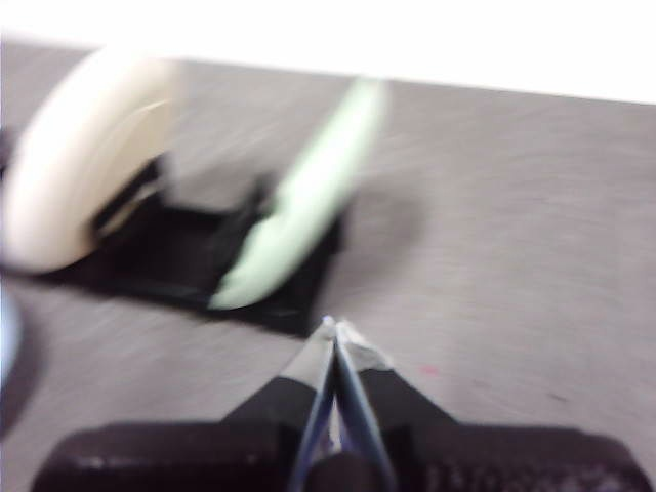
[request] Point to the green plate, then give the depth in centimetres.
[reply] (302,196), 24.8 cm
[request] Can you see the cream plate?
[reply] yep
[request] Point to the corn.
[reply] no corn in view
